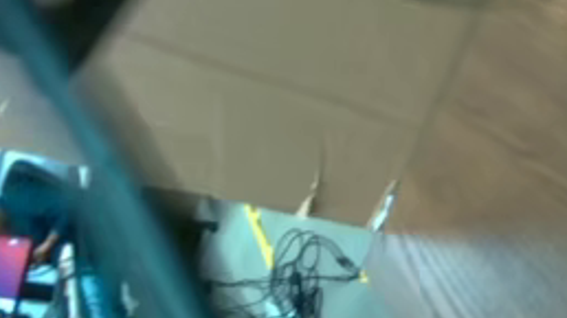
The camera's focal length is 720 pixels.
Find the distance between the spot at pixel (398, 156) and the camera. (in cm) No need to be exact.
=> 87 cm.
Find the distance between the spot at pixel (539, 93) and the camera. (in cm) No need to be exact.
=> 68 cm.
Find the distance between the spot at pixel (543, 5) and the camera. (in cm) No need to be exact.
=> 70 cm.
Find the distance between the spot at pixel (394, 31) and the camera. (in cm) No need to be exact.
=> 79 cm.
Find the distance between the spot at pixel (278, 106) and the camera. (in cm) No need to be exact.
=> 80 cm.
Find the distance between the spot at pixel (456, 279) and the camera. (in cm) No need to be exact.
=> 73 cm.
